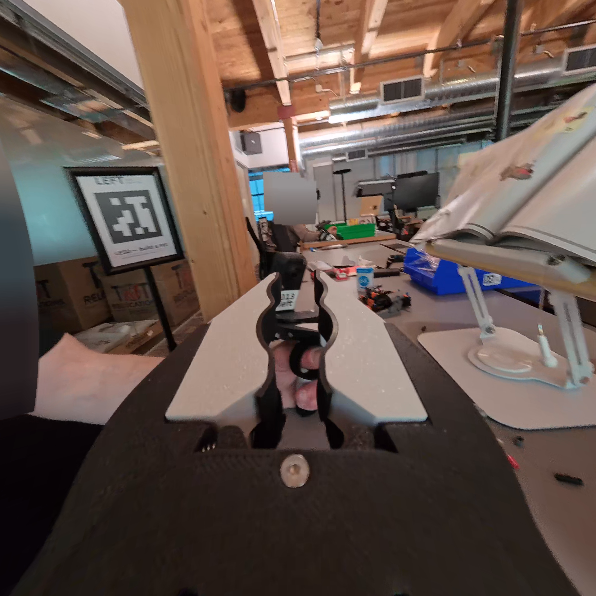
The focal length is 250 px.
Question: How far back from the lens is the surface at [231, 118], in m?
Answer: 4.91m

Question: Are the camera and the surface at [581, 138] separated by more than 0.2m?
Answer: yes

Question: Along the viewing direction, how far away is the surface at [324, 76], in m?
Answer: 4.52m

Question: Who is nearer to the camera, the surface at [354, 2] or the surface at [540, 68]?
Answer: the surface at [354, 2]

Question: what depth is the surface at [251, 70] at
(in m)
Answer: 4.16m

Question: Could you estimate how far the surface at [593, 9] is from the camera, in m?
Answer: 3.74m

